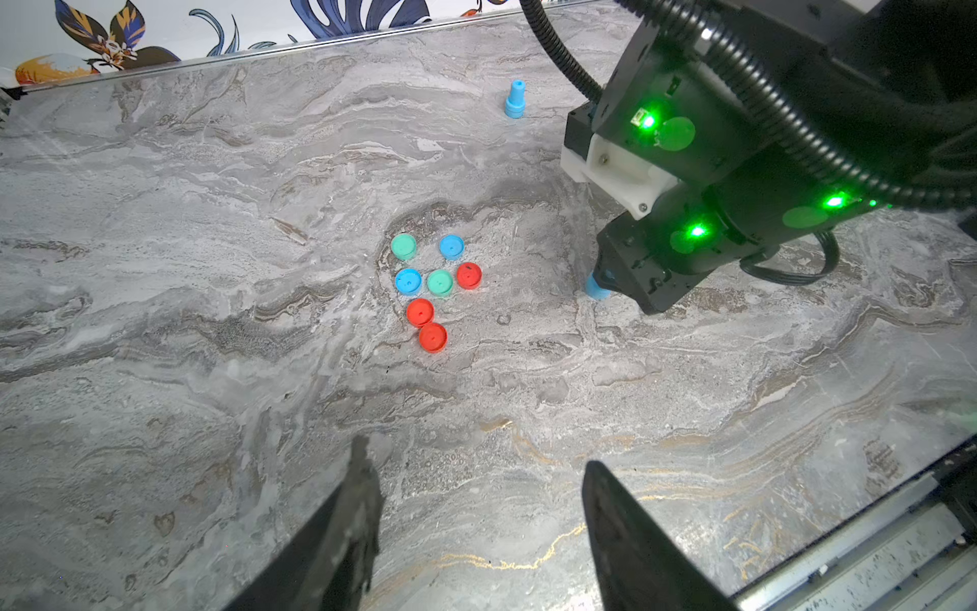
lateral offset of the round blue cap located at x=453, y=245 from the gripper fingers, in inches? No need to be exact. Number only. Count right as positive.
-1
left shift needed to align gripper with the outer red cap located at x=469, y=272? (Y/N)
Y
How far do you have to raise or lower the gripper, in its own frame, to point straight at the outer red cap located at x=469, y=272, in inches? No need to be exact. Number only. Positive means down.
2
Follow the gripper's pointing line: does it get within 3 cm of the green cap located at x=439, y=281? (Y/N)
N
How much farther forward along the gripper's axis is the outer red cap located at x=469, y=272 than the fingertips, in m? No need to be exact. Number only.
0.26
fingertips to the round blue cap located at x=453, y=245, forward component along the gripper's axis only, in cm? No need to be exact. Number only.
28
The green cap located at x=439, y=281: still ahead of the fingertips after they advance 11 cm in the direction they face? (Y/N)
Y
